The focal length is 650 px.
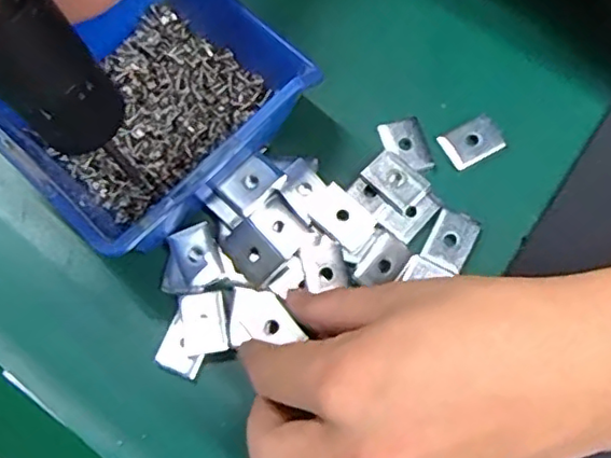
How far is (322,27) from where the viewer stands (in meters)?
0.348

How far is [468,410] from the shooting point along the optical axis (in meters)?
0.198

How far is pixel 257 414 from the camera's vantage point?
10.00 inches

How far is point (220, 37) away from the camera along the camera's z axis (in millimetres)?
310

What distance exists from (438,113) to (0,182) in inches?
8.60

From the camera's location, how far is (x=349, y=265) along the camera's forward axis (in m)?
0.296

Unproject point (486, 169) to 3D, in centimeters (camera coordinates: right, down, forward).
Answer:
(8.7, -2.9, 31.2)

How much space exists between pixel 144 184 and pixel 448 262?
0.473ft

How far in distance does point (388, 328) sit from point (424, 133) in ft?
0.451

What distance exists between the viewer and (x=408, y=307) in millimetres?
220

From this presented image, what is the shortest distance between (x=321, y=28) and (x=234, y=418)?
0.676 ft

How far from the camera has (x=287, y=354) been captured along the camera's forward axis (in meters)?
0.228

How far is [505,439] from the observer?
0.200m

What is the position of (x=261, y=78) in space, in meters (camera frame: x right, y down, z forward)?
(-0.021, -0.072, 0.307)

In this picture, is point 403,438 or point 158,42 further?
point 158,42

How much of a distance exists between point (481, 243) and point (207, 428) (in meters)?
0.149

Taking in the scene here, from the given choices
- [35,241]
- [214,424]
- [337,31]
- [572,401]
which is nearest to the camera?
[572,401]

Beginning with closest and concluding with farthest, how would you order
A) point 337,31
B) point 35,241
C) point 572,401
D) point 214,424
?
point 572,401
point 214,424
point 35,241
point 337,31

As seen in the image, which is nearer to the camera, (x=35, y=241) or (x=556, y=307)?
(x=556, y=307)

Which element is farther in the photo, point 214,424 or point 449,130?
point 449,130

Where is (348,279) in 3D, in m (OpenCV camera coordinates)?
(0.020, 0.023, 0.293)

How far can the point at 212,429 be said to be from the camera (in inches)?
10.97

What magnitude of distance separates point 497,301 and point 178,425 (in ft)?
0.492
